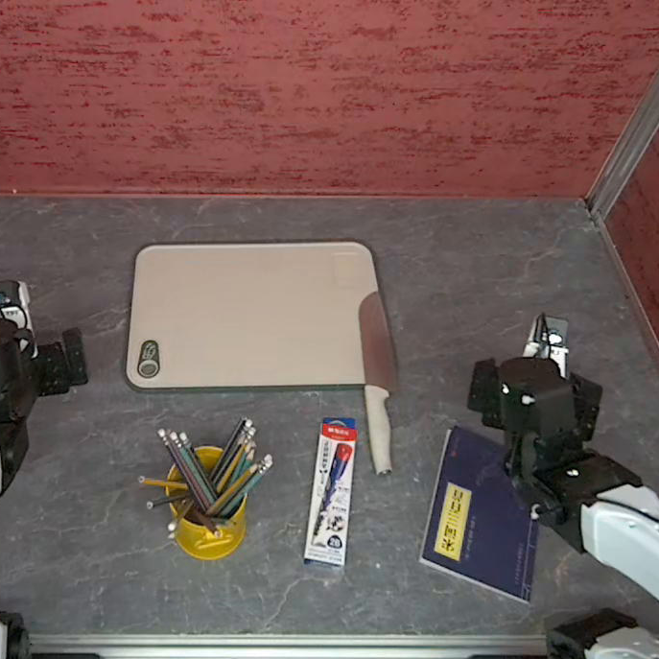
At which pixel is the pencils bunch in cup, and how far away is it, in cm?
(208, 501), 81.6 cm
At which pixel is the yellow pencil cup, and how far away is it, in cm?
(195, 535), 76.9 cm
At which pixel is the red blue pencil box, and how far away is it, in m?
(334, 465), 0.907 m
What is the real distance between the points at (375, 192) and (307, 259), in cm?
21.7
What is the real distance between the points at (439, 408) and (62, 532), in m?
0.534
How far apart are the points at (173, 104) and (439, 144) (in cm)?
45.6
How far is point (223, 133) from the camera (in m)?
1.159
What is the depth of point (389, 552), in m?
0.856
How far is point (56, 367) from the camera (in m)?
0.822
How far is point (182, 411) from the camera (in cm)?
97.3
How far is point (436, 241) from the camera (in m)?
1.183
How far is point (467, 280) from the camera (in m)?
1.128
